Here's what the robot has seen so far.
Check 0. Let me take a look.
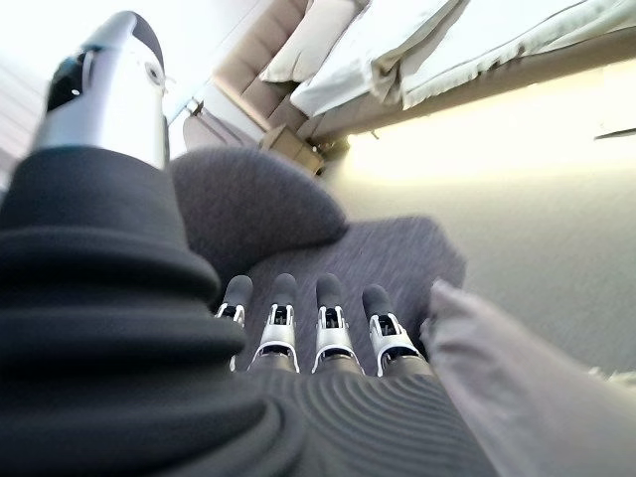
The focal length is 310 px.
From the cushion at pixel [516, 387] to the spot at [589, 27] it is 82 cm.
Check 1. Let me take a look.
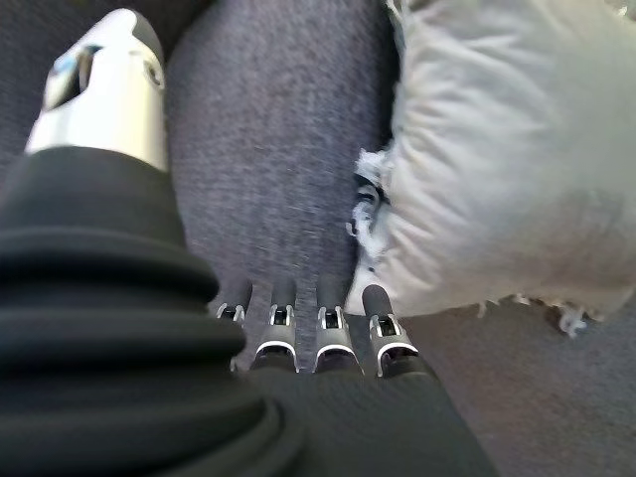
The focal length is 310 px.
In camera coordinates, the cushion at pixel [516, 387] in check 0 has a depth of 35 cm.
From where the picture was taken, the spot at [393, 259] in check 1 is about 30 cm away.
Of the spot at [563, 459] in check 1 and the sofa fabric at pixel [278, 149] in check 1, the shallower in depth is the sofa fabric at pixel [278, 149] in check 1.
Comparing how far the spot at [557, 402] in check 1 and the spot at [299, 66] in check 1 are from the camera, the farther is the spot at [557, 402] in check 1.
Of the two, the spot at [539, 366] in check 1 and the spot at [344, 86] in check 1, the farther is the spot at [539, 366] in check 1.
